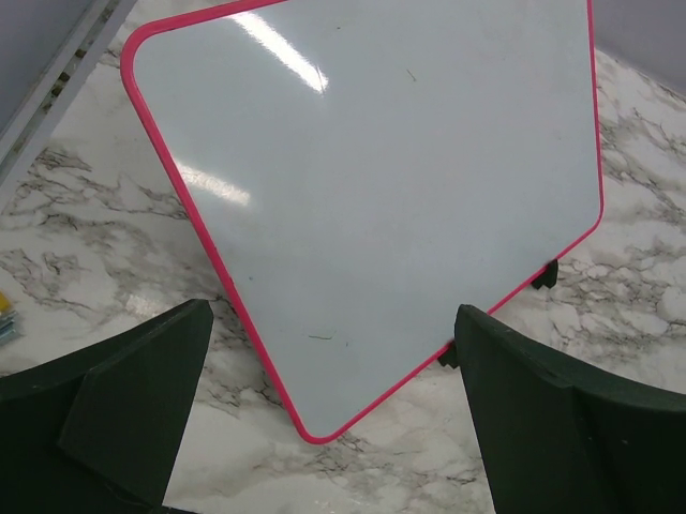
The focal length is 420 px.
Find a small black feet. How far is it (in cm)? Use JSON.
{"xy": [547, 278], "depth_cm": 44.3}
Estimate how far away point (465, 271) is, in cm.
37.2
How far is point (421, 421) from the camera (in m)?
0.38
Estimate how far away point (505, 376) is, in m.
0.10
